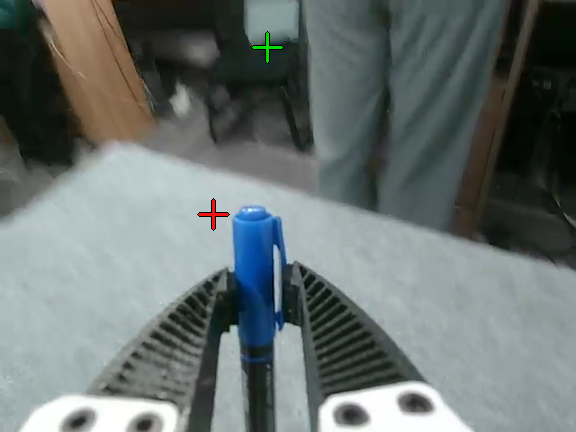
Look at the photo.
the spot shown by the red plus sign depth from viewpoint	53.1cm
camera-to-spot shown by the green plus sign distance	153.8cm
